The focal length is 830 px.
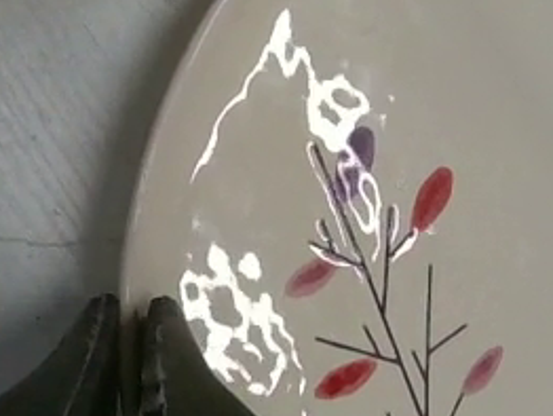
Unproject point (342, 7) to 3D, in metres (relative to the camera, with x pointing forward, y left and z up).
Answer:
(0.173, -0.013, 0.041)

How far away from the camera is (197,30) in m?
0.159

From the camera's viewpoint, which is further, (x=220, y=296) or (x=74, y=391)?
(x=220, y=296)

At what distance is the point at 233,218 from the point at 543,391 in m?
0.086

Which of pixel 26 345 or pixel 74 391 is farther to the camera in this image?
pixel 26 345

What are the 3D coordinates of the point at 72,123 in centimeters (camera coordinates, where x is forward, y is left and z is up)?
(15.2, 3.8, 1.6)

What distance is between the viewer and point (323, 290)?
17.1cm

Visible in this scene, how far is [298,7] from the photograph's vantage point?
16.9 centimetres

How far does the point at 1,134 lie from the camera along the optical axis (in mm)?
146

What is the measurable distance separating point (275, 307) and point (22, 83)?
66 mm

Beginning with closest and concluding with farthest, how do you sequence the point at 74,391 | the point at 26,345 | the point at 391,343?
1. the point at 74,391
2. the point at 26,345
3. the point at 391,343

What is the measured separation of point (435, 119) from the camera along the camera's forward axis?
182 mm

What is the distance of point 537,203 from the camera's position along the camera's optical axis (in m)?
0.194

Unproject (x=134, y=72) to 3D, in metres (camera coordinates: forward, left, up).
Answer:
(0.158, 0.028, 0.026)

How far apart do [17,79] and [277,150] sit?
0.052m

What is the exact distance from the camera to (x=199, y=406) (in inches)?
3.69

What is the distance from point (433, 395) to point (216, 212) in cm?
6.4

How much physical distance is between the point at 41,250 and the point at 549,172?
0.115 meters

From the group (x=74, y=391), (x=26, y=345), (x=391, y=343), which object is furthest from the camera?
(x=391, y=343)

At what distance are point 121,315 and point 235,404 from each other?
0.059 meters

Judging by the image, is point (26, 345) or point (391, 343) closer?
point (26, 345)

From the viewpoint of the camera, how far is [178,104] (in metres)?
0.157

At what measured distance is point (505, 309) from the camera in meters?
0.190
